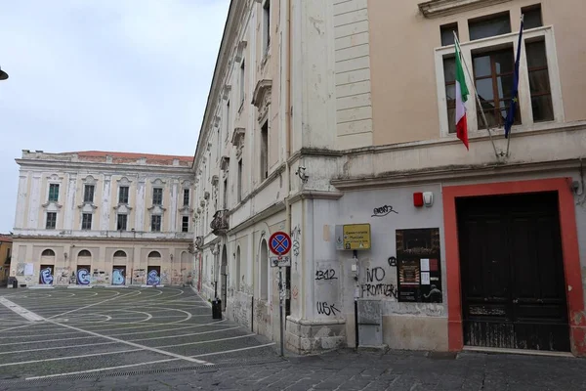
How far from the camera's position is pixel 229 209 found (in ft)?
70.0

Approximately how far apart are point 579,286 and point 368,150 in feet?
16.6

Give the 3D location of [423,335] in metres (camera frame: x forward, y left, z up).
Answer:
(9.30, -2.78, -2.99)

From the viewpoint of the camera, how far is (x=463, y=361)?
26.9ft

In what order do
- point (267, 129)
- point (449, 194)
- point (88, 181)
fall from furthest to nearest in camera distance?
point (88, 181) → point (267, 129) → point (449, 194)

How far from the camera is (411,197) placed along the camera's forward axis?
32.4 feet

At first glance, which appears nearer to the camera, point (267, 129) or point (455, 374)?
point (455, 374)

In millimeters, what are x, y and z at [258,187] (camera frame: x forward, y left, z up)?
(14766, 1176, 281)

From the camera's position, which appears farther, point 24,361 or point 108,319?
point 108,319

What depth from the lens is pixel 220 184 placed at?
25.6 meters

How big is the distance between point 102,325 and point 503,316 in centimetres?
1420

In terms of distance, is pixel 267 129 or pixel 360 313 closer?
pixel 360 313

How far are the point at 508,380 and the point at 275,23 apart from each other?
37.4ft

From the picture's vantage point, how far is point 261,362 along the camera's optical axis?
30.3 ft

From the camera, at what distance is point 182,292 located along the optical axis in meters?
39.7

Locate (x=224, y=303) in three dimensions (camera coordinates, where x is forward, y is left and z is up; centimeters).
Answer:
(2184, 345, -541)

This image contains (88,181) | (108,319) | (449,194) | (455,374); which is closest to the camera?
(455,374)

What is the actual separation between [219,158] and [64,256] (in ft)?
108

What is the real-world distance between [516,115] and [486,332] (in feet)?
15.3

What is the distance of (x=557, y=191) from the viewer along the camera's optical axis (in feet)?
28.6

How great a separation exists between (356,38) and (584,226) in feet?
21.8

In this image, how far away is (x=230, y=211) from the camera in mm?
20547

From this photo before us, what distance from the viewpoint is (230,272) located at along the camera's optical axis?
65.2 feet
